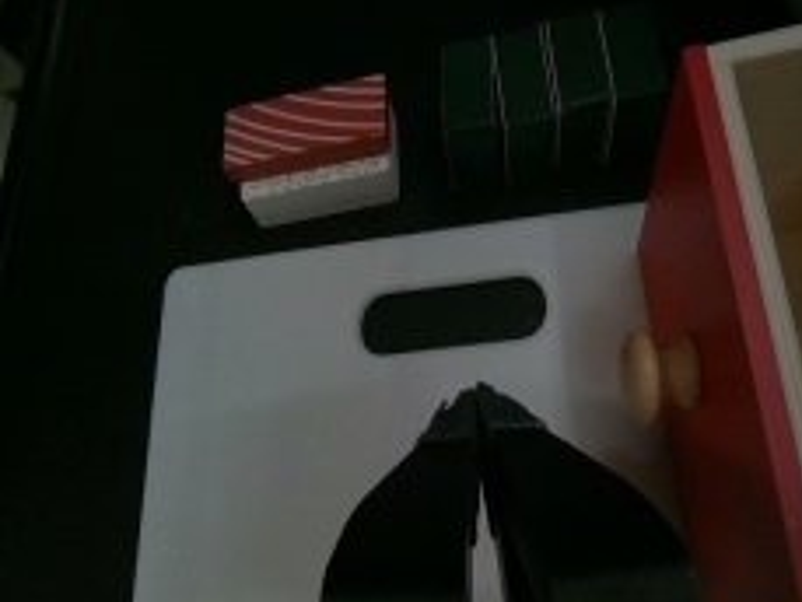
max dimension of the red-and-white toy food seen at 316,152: 0.082 m
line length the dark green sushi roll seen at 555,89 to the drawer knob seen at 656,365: 0.112 m
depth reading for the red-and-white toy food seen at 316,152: 0.258 m
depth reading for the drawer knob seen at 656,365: 0.183 m
